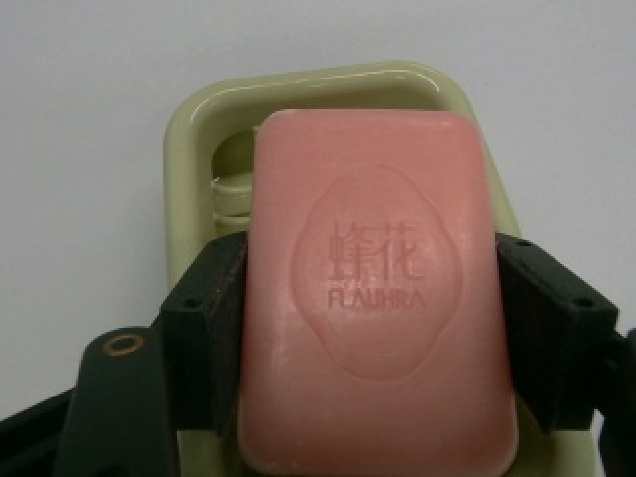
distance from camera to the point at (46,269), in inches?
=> 5.2 inches.
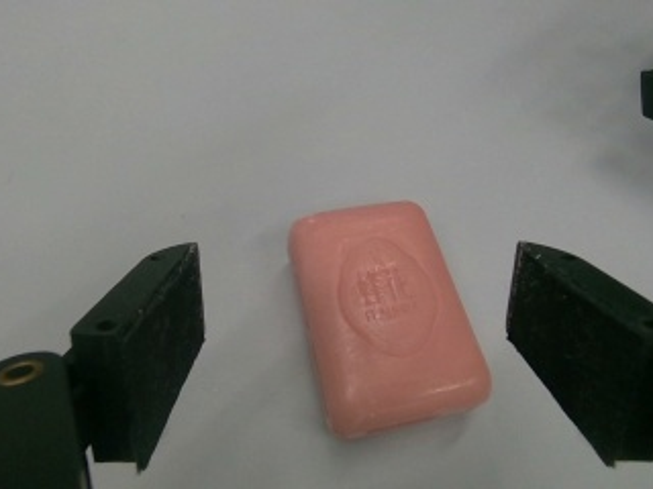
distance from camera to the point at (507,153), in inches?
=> 8.7 inches.
